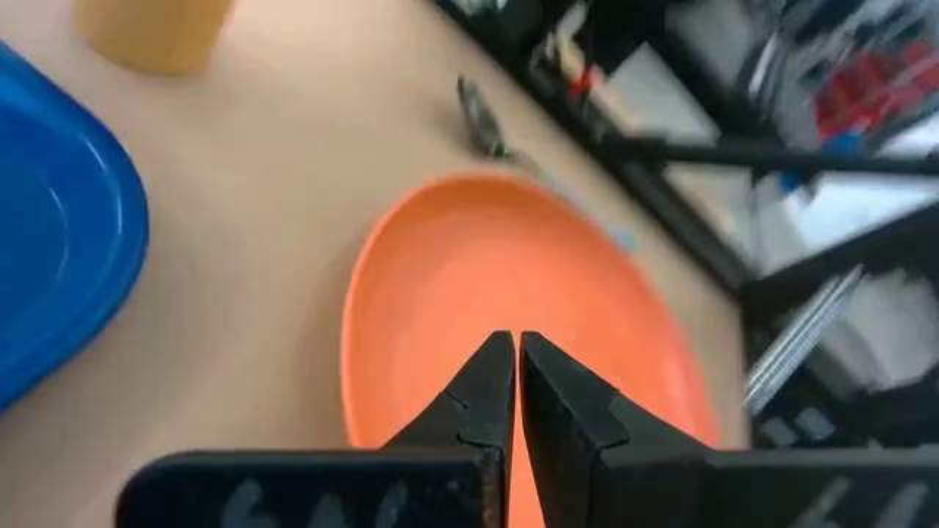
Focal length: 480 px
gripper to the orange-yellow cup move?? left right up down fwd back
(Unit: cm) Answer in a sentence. You'd move 14.7 centimeters to the left, 8.1 centimeters up and 12.6 centimeters forward.
